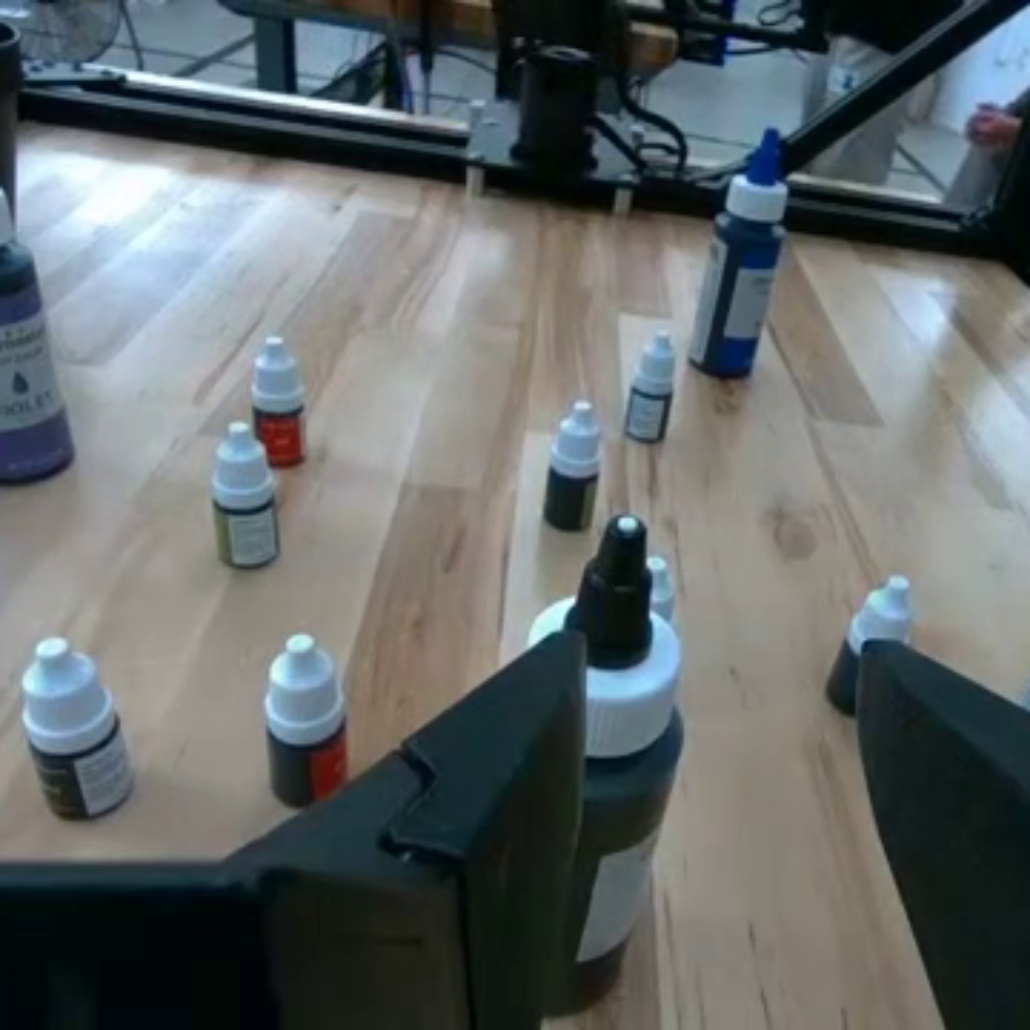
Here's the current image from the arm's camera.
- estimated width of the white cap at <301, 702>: 1.6 centimeters
